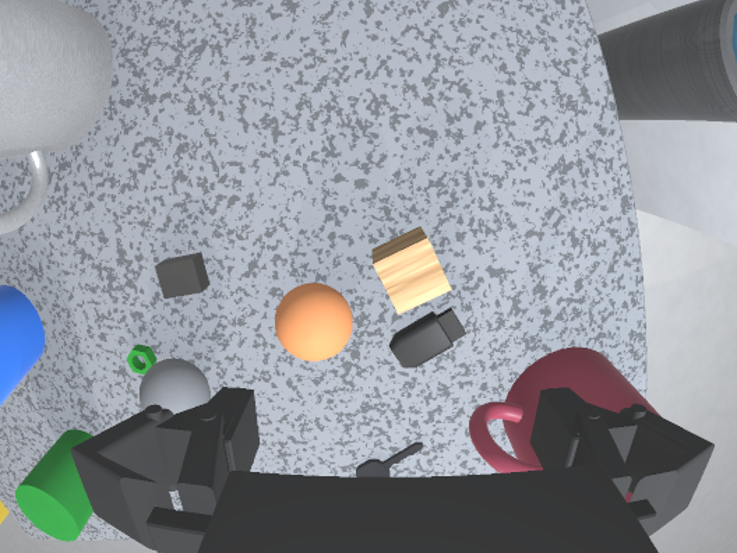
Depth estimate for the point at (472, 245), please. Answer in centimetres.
approximately 23.6 cm
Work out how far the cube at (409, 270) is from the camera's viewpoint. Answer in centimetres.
approximately 21.0 cm
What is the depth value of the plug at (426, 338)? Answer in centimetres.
approximately 23.9 cm
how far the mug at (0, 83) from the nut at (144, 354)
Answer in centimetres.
approximately 17.4 cm
